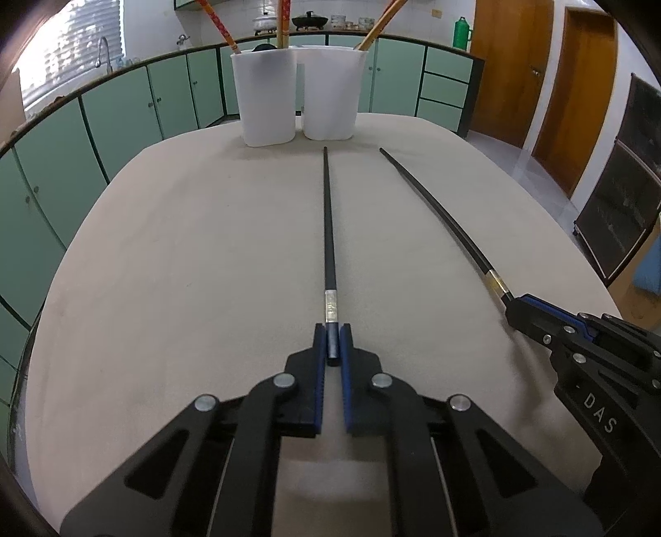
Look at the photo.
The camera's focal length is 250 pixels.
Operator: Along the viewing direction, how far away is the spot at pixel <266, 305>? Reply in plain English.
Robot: The depth is 0.13 m.
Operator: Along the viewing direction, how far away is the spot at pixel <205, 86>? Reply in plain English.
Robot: The depth is 1.42 m.
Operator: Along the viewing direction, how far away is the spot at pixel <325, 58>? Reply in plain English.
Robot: The depth is 0.19 m.
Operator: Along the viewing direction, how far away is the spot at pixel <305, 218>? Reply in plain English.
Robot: The depth is 0.18 m.
